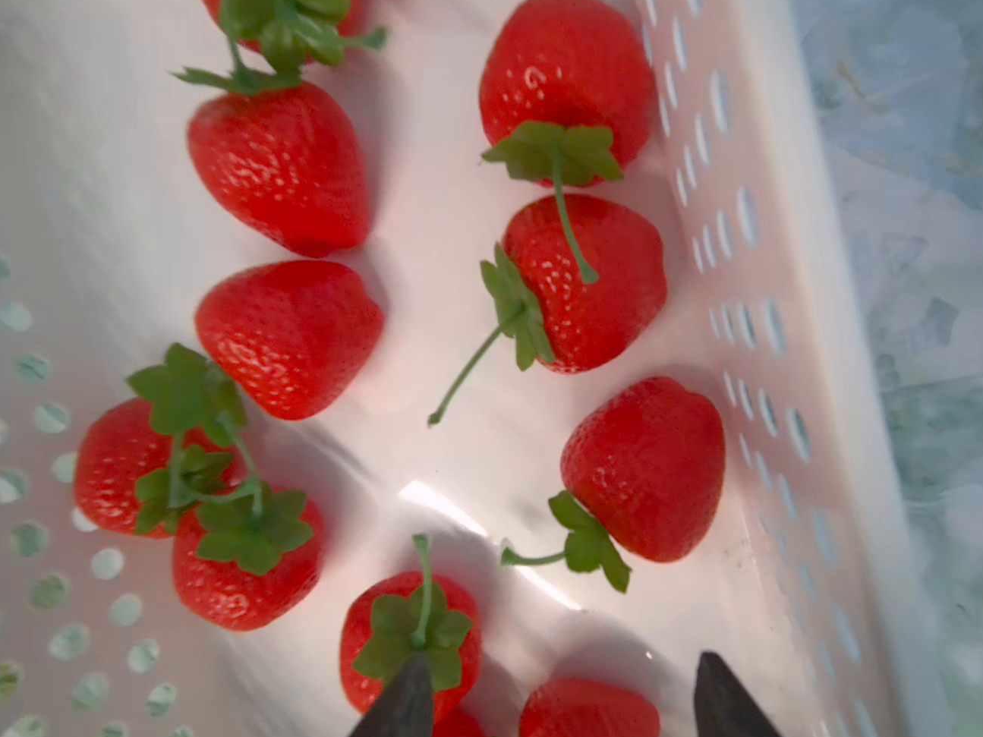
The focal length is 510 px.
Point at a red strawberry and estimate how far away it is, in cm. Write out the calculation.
Position in the image: (290, 324)
Opposite edges: (236, 381), (348, 268)
Span in pixels = √((348 - 236)² + (381 - 268)²) = 159 px
True span ≈ 4.0 cm
Depth = focal length · true span / span in pixels = 510 · 4.0 / 159 = 12.8 cm
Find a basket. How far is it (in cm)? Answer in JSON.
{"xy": [22, 710], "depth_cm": 13.7}
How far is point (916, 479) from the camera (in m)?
0.14
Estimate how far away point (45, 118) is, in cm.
16.3
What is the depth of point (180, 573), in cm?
14.2
